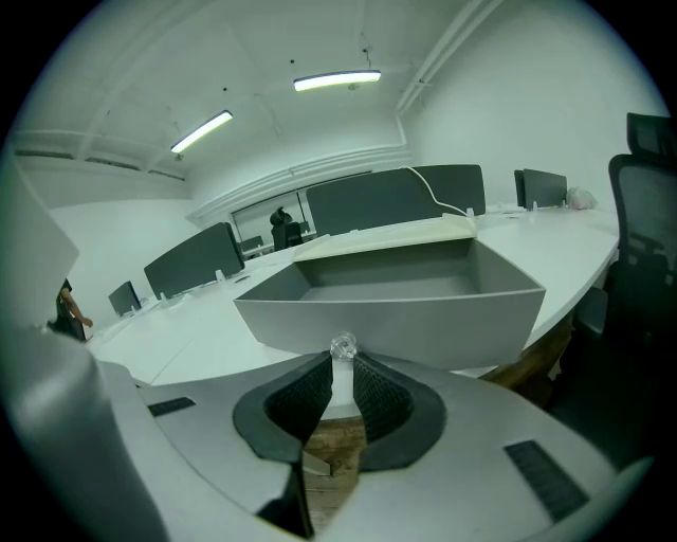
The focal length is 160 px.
Camera-to-spot at [220, 348] range?

0.18 m.

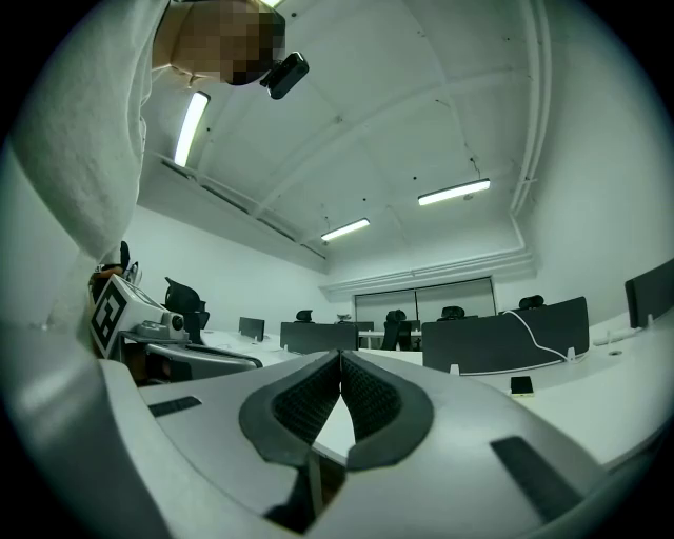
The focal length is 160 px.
Camera-to-spot at [318, 220] range?

3.86 m.

